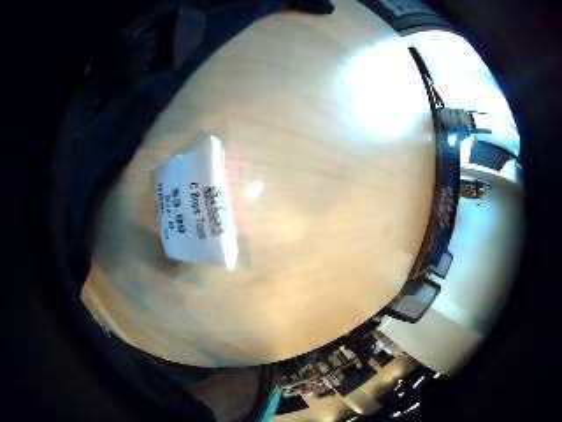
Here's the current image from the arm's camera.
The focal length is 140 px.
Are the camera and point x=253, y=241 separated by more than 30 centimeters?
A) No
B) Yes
A
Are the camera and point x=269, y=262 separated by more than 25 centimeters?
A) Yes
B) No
B
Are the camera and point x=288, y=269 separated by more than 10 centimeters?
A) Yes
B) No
A
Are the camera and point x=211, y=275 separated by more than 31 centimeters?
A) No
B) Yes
A
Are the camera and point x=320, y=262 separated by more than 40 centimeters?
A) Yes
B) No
B
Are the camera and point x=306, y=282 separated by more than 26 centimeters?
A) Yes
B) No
B
